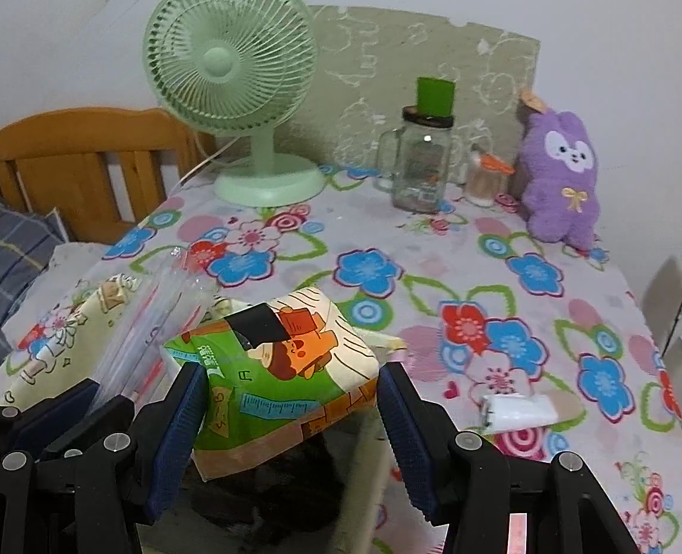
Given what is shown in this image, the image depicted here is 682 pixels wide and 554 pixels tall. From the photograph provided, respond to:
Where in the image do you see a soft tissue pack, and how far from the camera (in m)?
(295, 340), 0.128 m

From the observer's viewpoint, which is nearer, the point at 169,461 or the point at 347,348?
the point at 169,461

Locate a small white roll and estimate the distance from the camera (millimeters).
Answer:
(518, 411), 244 millimeters

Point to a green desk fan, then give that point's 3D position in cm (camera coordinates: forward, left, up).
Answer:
[236, 67], at (33.7, 10.6, 22.8)

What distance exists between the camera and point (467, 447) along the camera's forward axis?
7.6cm

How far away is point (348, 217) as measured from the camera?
483 millimetres

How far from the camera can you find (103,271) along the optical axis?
1.192 feet

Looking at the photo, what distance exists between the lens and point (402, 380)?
0.349 feet

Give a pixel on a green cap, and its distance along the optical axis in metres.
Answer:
[435, 98], 0.412 metres

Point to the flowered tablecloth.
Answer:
[473, 287]

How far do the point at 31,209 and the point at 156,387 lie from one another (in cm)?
109.5

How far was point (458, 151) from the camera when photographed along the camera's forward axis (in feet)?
1.887

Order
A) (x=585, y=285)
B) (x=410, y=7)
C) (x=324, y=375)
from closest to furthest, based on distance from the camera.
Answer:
(x=324, y=375) → (x=585, y=285) → (x=410, y=7)

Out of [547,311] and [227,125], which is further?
[227,125]

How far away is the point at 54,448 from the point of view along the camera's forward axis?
0.266ft

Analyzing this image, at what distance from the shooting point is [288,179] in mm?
520

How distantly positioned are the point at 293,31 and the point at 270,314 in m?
0.339

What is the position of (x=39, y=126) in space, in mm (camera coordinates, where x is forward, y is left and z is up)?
(611, 725, 381)

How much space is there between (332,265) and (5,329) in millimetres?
523

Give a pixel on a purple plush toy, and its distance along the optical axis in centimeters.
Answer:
(562, 180), 44.5 centimeters

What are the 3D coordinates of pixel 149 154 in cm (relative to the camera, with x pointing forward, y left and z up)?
(63.9, 38.4, 25.2)

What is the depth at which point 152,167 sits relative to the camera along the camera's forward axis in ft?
2.164

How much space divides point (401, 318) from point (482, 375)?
9.4 centimetres
